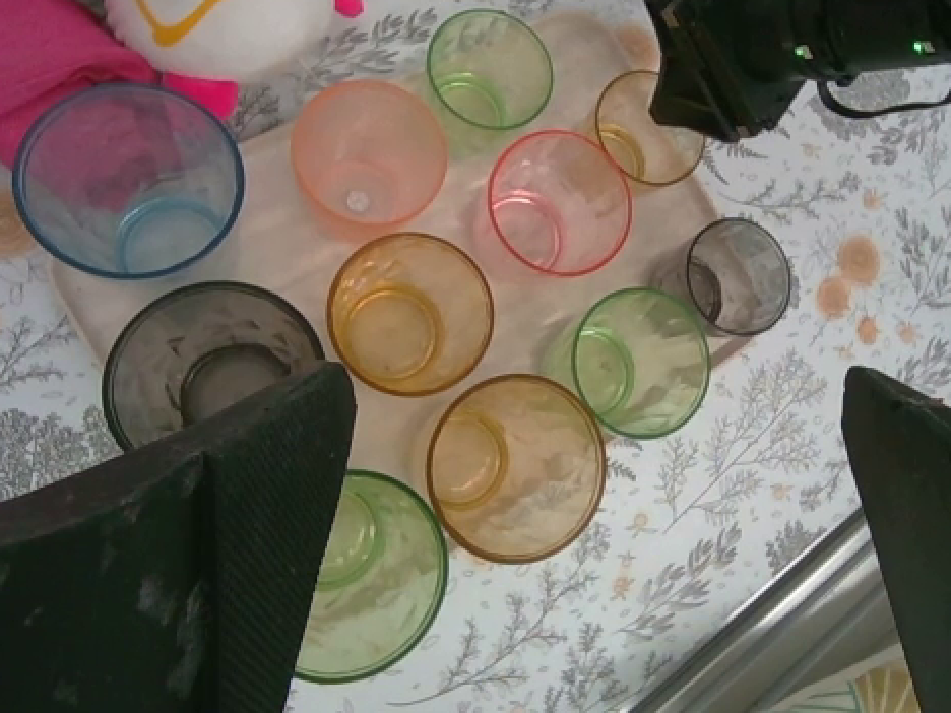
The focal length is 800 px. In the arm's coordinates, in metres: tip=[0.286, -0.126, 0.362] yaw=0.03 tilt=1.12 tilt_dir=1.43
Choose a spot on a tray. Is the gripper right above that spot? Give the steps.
Tray: at (277, 248)
Going straight down, the gripper lands at: (397, 434)
Gap right in the image ≈ -0.076 m
Gap up in the image ≈ 0.105 m
Image right, in the arm's axes = (cos(yaw), sin(yaw)) = (cos(0.03), sin(0.03)) = (1.000, 0.030)
Image up, in the arm's axes = (-sin(yaw), cos(yaw)) = (-0.030, 1.000)
Move = gap right · image right + gap up · image up = -0.076 · (1.000, 0.030) + 0.105 · (-0.030, 1.000) = (-0.079, 0.103) m
Target = tip + move = (0.286, -0.126) + (-0.079, 0.103) = (0.207, -0.023) m
Length of the move = √((-0.079)² + 0.103²) = 0.130 m
Lined up (within 0.02 m)? 0.130 ≥ 0.02, so no
